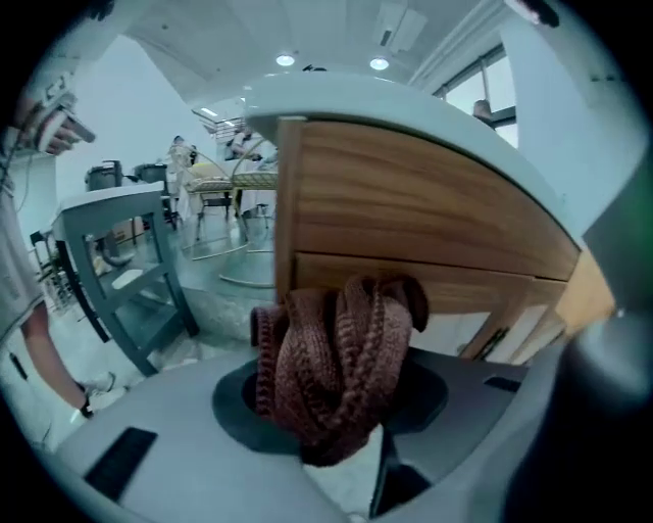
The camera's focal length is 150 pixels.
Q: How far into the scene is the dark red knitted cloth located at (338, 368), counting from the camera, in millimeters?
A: about 75 mm
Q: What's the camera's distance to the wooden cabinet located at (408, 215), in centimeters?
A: about 10.4 cm
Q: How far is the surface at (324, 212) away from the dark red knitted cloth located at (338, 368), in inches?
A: about 3.8 in
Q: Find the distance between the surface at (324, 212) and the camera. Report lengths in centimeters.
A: about 10.3 cm
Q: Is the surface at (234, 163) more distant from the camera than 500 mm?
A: yes
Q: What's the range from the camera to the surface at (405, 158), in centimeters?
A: about 9.1 cm
